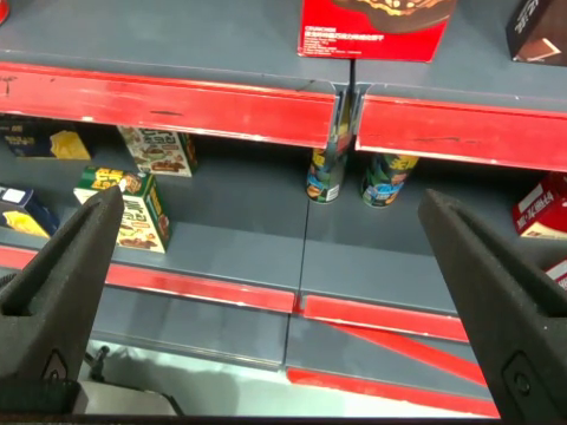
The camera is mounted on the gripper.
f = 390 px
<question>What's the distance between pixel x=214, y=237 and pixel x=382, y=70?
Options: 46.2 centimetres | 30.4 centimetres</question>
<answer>46.2 centimetres</answer>
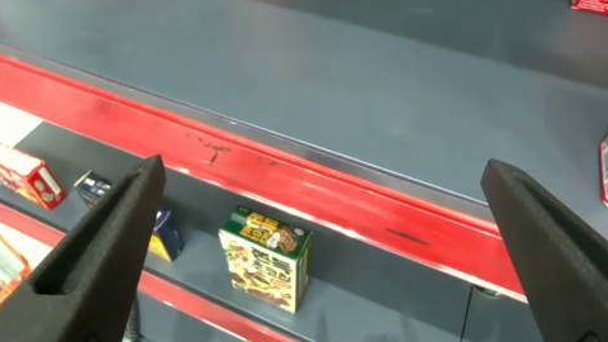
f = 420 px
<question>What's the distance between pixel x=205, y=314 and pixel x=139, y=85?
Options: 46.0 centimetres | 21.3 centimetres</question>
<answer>46.0 centimetres</answer>
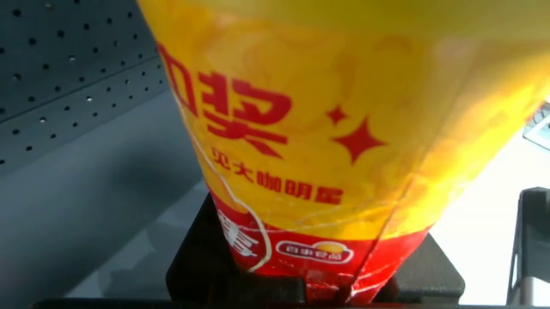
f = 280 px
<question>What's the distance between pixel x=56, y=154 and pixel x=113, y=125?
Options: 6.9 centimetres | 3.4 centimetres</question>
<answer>6.9 centimetres</answer>
